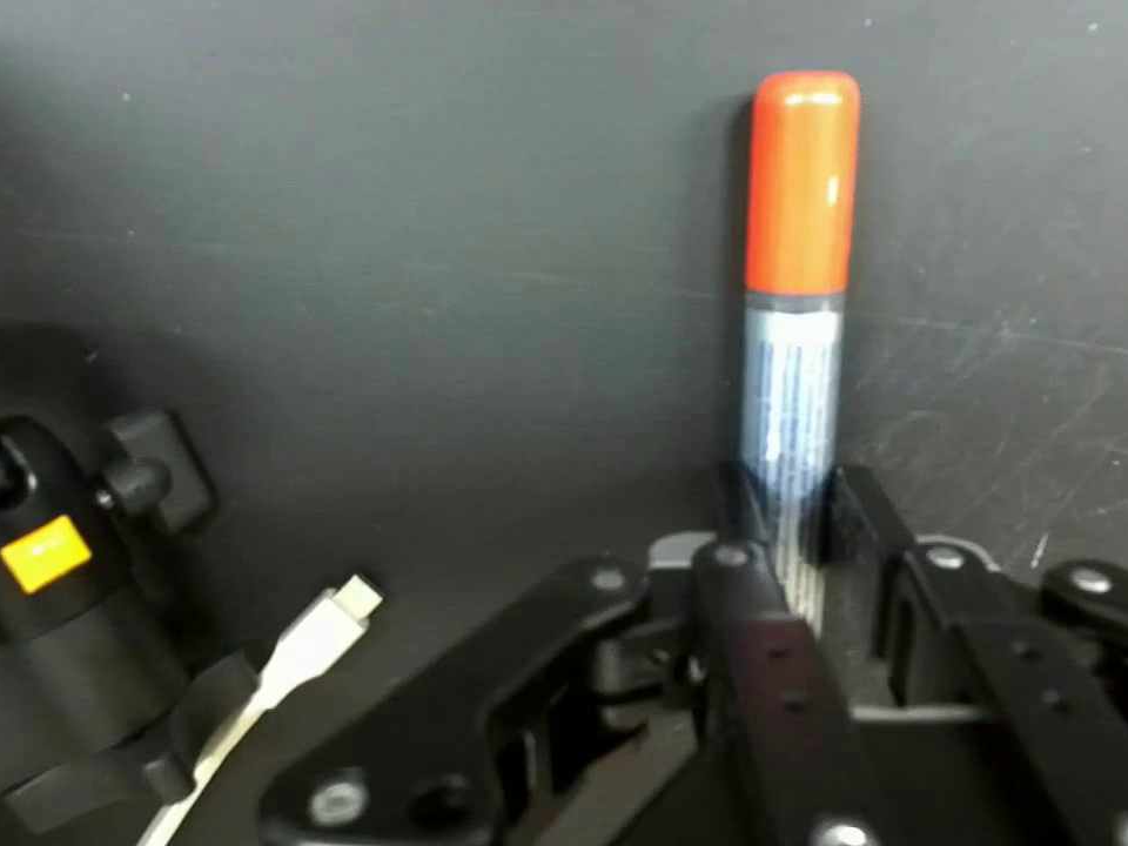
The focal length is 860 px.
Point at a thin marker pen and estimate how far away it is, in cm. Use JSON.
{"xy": [791, 388], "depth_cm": 15.8}
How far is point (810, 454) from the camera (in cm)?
16.3
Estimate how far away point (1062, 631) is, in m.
0.118
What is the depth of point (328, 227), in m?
0.158
